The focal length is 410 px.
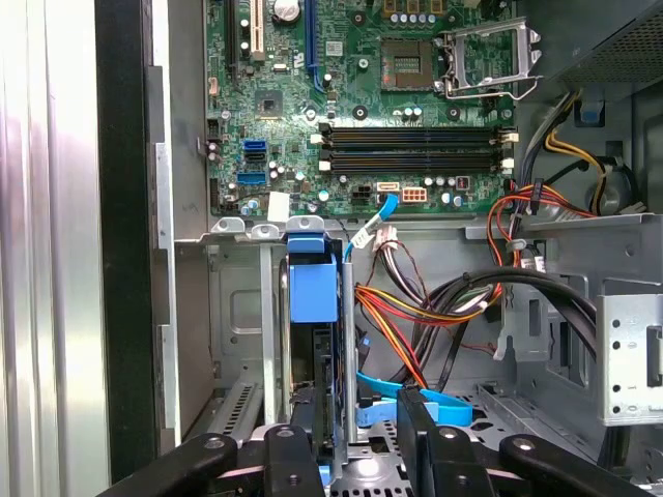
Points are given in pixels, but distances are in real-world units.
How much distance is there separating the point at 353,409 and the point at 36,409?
0.30 meters

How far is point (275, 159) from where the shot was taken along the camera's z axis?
32.5 centimetres

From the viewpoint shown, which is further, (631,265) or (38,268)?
(38,268)

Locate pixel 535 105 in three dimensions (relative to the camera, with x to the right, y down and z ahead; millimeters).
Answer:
(173, -126, 345)

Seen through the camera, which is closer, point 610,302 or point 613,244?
point 610,302

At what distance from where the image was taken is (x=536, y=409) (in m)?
0.31

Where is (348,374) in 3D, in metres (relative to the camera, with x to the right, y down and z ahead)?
(0.008, 0.058, 0.197)

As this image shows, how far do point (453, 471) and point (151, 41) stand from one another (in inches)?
7.46

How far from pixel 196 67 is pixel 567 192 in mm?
317

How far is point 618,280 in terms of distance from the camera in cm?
22.2

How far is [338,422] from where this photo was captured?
7.70 inches

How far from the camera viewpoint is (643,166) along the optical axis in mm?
334

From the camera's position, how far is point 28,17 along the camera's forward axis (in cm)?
33.1

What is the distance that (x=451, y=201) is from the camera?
0.33 metres

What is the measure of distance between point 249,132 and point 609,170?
0.990ft

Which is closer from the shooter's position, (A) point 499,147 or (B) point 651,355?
(B) point 651,355

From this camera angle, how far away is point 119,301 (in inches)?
6.55

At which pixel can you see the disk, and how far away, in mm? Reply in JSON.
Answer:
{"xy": [311, 285], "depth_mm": 186}
